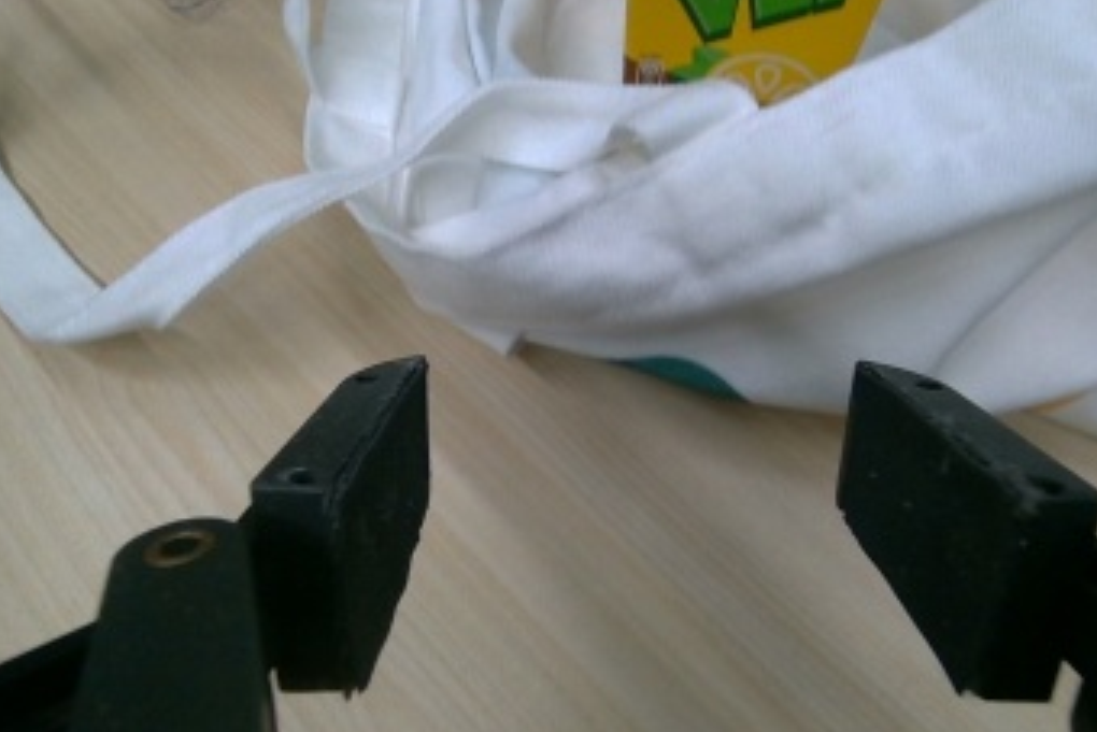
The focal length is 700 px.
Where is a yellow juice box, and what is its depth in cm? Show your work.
Position in the image: (759, 24)
Opposite edges: (627, 33), (866, 33)
Span in the image = 866 - 627 = 239 px
Physical span: about 6.4 cm
Distance = focal length * physical span / span in the image = 700 * 6.4 / 239 = 18.7 cm
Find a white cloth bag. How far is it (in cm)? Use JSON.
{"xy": [901, 220], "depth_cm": 12.9}
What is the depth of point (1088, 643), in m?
0.066
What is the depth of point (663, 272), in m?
0.140
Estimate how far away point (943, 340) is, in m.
0.144
